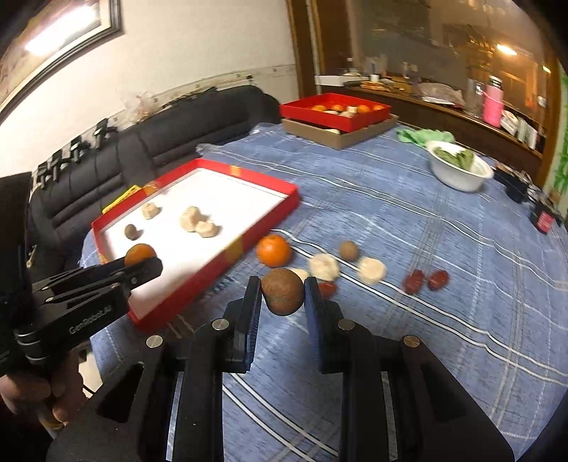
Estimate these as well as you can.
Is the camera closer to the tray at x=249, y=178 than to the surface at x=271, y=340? nope
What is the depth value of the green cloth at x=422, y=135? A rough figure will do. The distance between the lens and the green cloth at x=422, y=135 is 44 cm.
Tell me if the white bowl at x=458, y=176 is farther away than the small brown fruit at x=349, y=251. yep
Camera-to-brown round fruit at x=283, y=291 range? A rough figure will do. From where the picture was taken, the brown round fruit at x=283, y=291 is about 11 cm away.
